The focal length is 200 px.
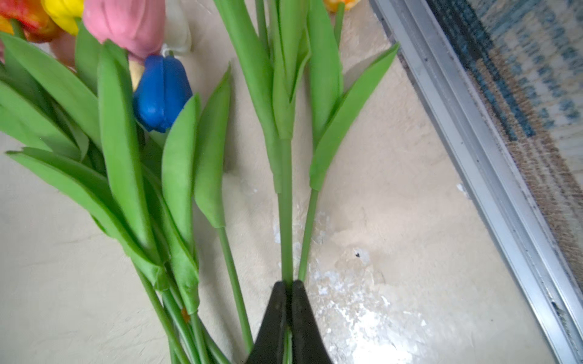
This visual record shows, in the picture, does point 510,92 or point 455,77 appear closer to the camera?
point 510,92

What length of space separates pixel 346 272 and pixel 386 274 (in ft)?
0.08

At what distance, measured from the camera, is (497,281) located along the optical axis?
0.12m

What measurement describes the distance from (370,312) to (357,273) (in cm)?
2.4

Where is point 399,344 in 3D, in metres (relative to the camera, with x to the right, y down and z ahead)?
(0.071, 0.099, 0.131)

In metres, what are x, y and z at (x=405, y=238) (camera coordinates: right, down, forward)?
(0.077, 0.036, 0.135)

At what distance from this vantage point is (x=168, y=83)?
0.12 m

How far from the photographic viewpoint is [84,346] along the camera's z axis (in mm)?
169

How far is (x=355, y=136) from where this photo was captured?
0.14 metres

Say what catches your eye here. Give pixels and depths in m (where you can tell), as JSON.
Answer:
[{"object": "aluminium frame rail", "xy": [473, 158], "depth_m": 0.170}, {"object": "flower", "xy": [285, 189]}]

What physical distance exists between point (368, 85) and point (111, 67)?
0.15 metres

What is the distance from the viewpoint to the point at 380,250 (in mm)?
137

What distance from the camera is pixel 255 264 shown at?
5.87 inches

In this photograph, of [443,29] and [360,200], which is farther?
[443,29]

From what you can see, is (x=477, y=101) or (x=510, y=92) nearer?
(x=510, y=92)

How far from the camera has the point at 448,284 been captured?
5.09 inches

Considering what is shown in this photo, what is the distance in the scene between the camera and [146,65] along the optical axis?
0.390 ft

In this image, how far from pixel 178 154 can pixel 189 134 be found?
0.01 metres
